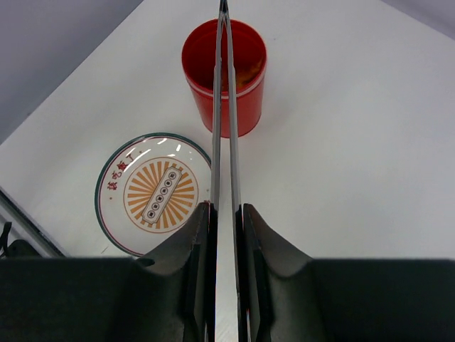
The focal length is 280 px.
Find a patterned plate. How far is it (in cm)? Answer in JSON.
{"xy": [153, 181], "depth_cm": 45.6}
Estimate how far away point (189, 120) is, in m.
0.482
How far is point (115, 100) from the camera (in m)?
0.500
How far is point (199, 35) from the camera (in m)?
0.354
